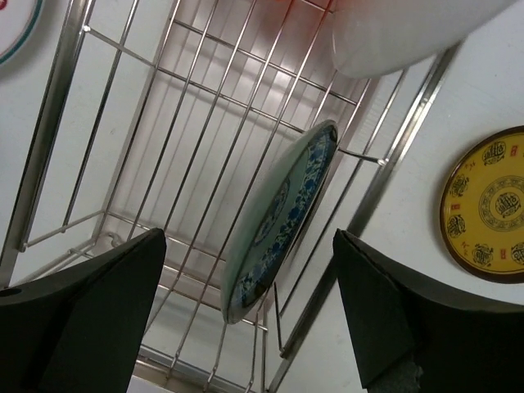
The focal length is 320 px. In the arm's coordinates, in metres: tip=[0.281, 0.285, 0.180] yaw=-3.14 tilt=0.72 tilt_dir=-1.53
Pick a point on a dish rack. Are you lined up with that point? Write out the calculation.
Dish rack: at (175, 100)
Where the gripper would land if lowered vertically: (250, 230)
Offset right in the picture ≈ -0.079 m
Offset up in the picture ≈ 0.082 m
Picture right, in the arm's axes = (cos(yaw), sin(yaw)) = (cos(-3.14), sin(-3.14)) = (-1.000, -0.002)
Picture up, in the arm's axes = (-sin(yaw), cos(yaw)) = (0.002, -1.000)
Move = offset right · picture right + offset up · picture up = -0.079 · (-1.000, -0.002) + 0.082 · (0.002, -1.000) = (0.079, -0.082) m
Target = tip + move = (0.281, 0.285) + (0.079, -0.082) = (0.360, 0.203) m
Distance to move = √(0.079² + (-0.082)²) = 0.114 m
Lined up (within 0.02 m)? 0.114 ≥ 0.02, so no
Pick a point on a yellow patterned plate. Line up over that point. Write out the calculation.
Yellow patterned plate: at (483, 198)
Where the gripper would land if lowered vertically: (250, 230)
Offset right in the picture ≈ 0.210 m
Offset up in the picture ≈ -0.004 m
Picture right, in the arm's axes = (cos(yaw), sin(yaw)) = (cos(-3.14), sin(-3.14)) = (-1.000, -0.002)
Picture up, in the arm's axes = (-sin(yaw), cos(yaw)) = (0.002, -1.000)
Move = offset right · picture right + offset up · picture up = 0.210 · (-1.000, -0.002) + (-0.004) · (0.002, -1.000) = (-0.210, 0.004) m
Target = tip + move = (0.281, 0.285) + (-0.210, 0.004) = (0.071, 0.289) m
Distance to move = √((-0.210)² + 0.004²) = 0.210 m
Already lined up (within 0.02 m)? 0.210 ≥ 0.02, so no
